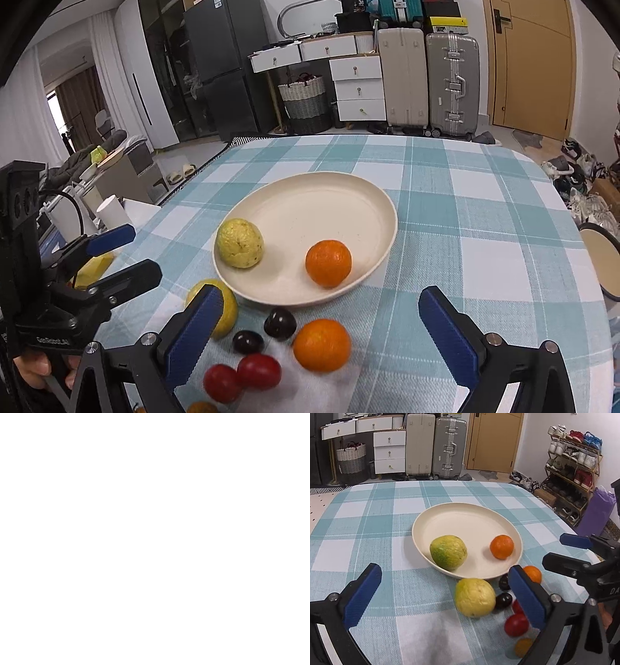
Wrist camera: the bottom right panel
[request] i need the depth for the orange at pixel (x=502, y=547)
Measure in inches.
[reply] 11.1 inches
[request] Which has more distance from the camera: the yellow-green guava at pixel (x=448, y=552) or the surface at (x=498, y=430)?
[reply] the surface at (x=498, y=430)
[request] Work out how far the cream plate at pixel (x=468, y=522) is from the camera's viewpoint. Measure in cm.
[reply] 37.1 centimetres
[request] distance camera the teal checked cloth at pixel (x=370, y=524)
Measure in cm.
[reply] 30.6 centimetres
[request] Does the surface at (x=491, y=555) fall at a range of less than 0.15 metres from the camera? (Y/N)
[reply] N
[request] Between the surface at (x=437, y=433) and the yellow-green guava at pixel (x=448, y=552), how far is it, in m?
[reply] 2.071 metres
